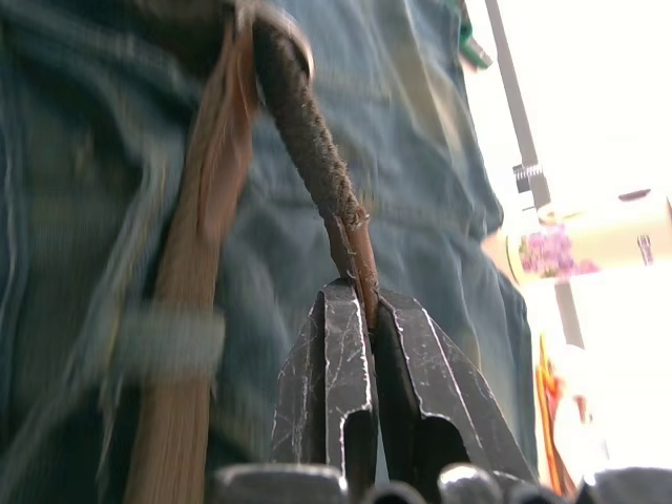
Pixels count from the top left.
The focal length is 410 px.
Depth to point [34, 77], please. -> Roughly 11 cm.
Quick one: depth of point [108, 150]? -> The camera is 12 cm from point [108, 150].
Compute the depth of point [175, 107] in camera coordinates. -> About 13 cm from the camera.
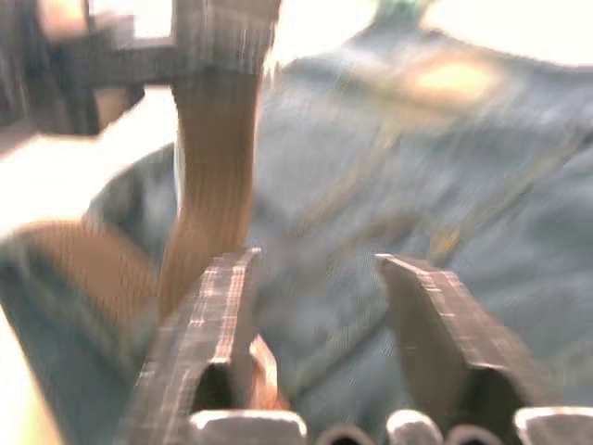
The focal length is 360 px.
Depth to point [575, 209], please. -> Roughly 23 cm.
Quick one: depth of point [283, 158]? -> The camera is 28 cm from point [283, 158].
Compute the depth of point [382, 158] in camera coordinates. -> About 28 cm from the camera.
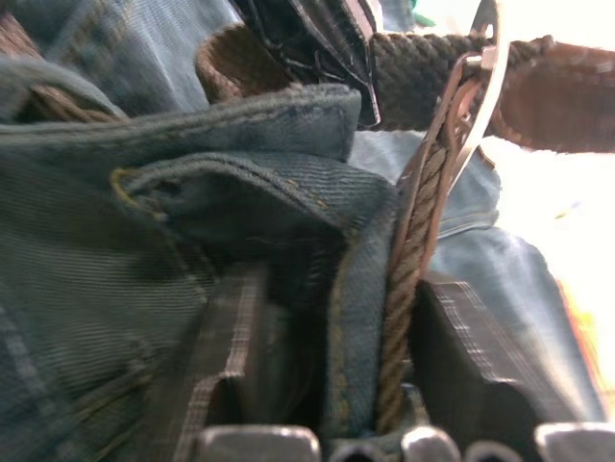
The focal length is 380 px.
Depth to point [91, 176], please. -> Roughly 8 cm.
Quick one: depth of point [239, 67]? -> The camera is 11 cm from point [239, 67].
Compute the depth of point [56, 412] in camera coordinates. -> About 8 cm from the camera.
